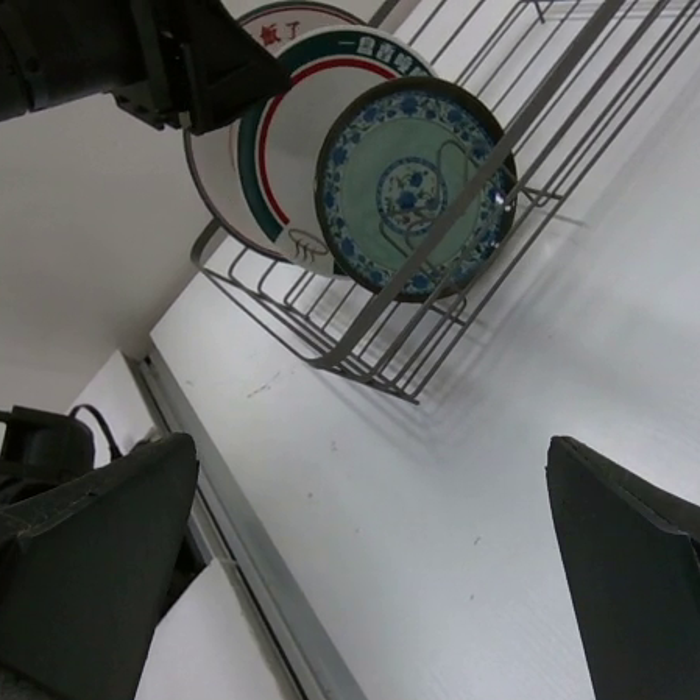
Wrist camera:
Input: Is the plate at (x=332, y=63) less than 59 centimetres from the gripper's fingertips?
Output: Yes.
